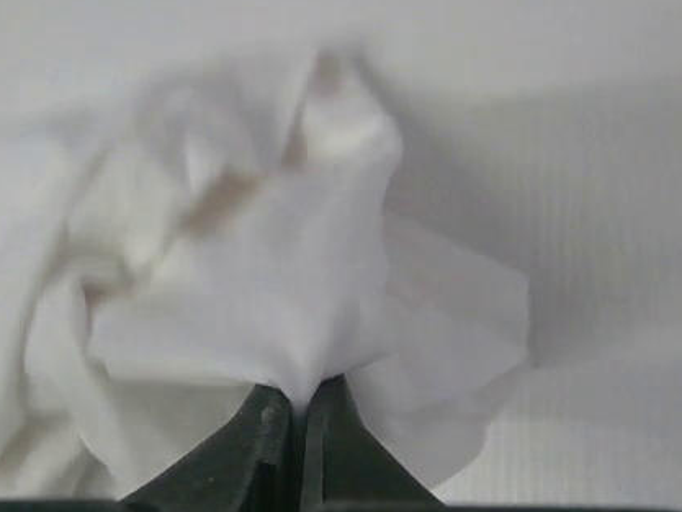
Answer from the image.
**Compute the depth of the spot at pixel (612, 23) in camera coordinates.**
274 millimeters

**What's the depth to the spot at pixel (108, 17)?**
337 millimeters

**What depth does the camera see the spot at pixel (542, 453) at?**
268 millimeters

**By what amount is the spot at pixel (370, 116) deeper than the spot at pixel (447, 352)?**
63 millimeters

